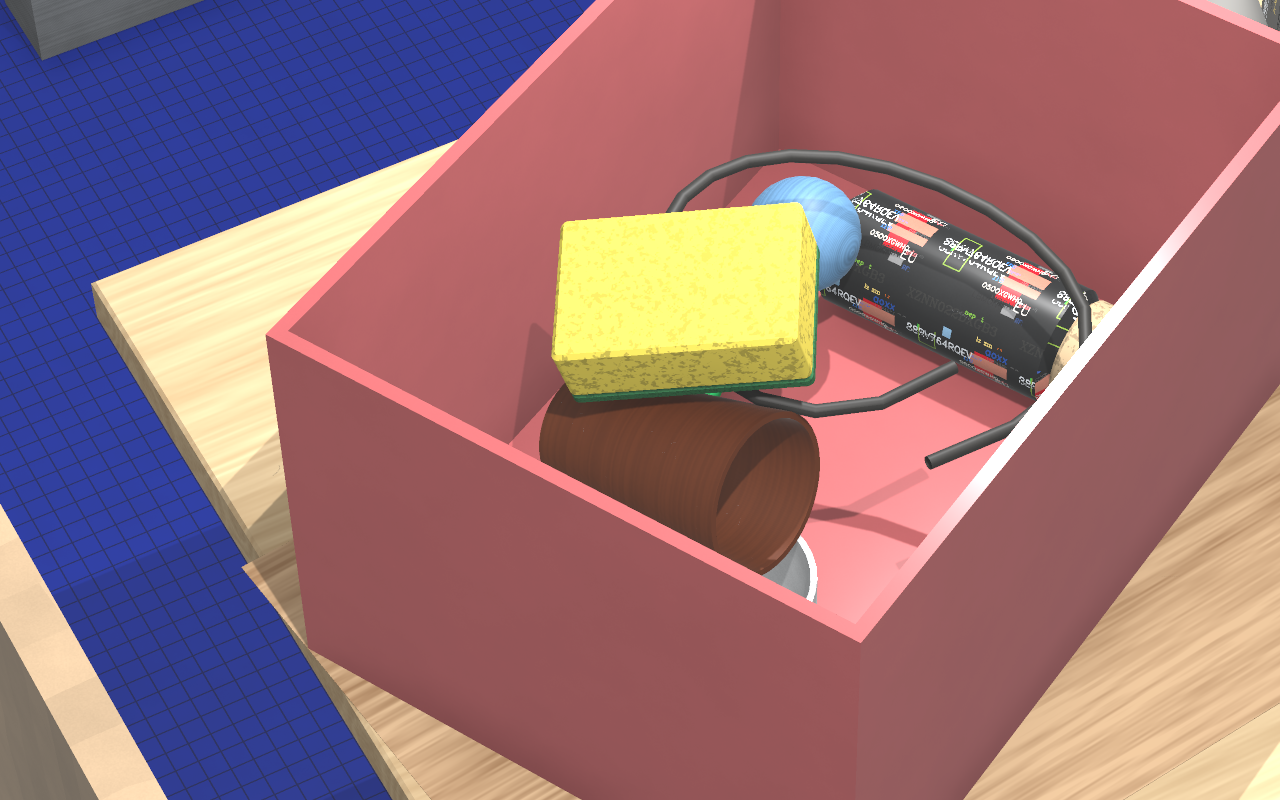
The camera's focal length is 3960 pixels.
I need to know: is pixel (100,162) over 5.9 m from the camera? no
I need to know: is the cup at pixel (694,467) over 3 m from the camera? no
I need to know: is pixel (1059,283) over 3 m from the camera? no
I need to know: is the jar at pixel (961,296) over 1 m from the camera? yes
I need to know: is the sponge at pixel (687,303) over 0.9 m from the camera? yes
I need to know: is pixel (695,606) over 0.77 m from the camera? yes
Estimate the distance that separates the cup at pixel (694,467) and pixel (1028,294). A rough figure will do. 0.3 m
depth of pixel (479,501)
A rough figure will do. 1.7 m
